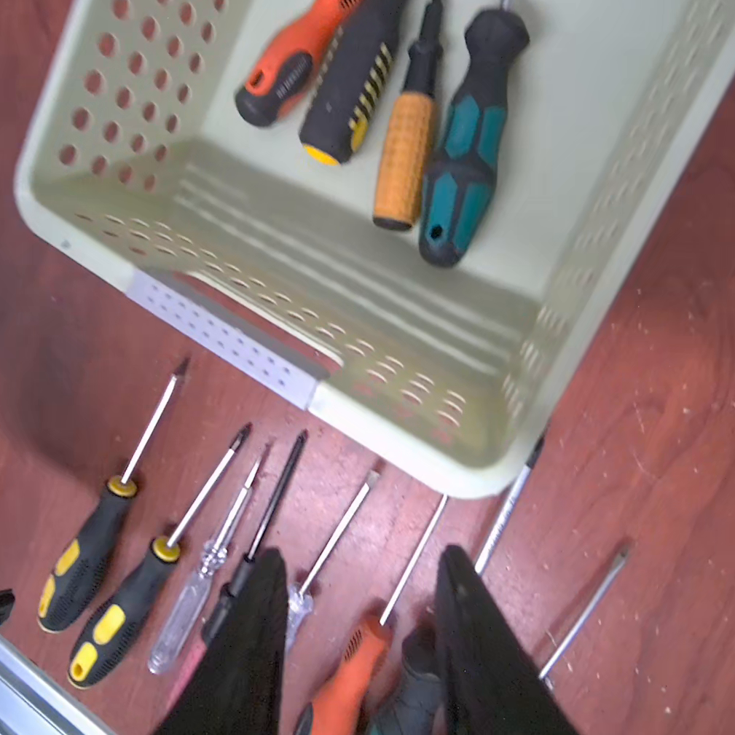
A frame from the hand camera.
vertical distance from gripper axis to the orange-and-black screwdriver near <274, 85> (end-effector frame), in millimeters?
Up: 69mm
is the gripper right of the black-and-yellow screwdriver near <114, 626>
Yes
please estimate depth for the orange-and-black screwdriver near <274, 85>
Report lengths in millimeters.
Roughly 229mm
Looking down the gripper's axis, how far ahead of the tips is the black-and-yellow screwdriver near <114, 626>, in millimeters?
Roughly 95mm
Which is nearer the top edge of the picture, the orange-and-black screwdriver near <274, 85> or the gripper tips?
The orange-and-black screwdriver near <274, 85>
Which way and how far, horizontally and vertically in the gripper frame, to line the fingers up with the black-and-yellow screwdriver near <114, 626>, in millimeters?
Left: 136mm and down: 169mm
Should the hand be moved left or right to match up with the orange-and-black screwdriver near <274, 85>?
Left
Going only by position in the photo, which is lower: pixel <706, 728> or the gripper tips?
Pixel <706, 728>
